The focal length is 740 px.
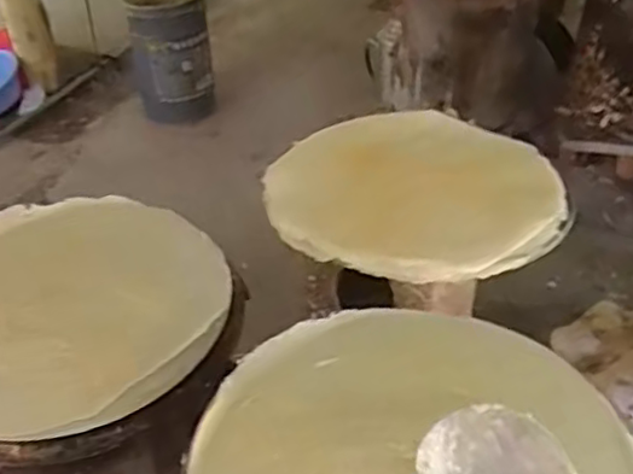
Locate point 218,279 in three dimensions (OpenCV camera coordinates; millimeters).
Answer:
(-115, 49, 857)

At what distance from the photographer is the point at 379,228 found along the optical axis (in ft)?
3.191

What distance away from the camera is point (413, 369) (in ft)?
2.467

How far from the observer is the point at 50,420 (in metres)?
0.727

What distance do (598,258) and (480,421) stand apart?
71.98 inches

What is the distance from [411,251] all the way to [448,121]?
1.080 ft

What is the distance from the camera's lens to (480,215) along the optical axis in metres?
0.976

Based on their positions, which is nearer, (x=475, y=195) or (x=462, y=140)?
(x=475, y=195)

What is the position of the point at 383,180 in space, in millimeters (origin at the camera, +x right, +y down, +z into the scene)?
(92, -79, 1058)

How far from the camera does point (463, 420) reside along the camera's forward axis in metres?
0.509

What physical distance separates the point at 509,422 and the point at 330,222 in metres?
0.509

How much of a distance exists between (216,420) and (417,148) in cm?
57.3

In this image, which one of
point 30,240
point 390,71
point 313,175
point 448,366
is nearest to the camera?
point 448,366

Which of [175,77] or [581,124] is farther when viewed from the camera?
[175,77]

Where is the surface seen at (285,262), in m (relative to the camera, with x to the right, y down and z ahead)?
(-0.083, 0.067, 1.955)

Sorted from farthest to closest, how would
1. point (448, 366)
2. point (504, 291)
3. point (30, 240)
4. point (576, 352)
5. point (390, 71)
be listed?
point (390, 71), point (504, 291), point (576, 352), point (30, 240), point (448, 366)

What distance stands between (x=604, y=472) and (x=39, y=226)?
722 mm

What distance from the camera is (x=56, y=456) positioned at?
0.709 meters

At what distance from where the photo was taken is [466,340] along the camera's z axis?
2.525ft

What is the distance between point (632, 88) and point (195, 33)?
1.490m

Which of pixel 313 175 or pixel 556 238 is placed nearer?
pixel 556 238

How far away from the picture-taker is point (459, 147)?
1110mm

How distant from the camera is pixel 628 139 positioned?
2.264 m
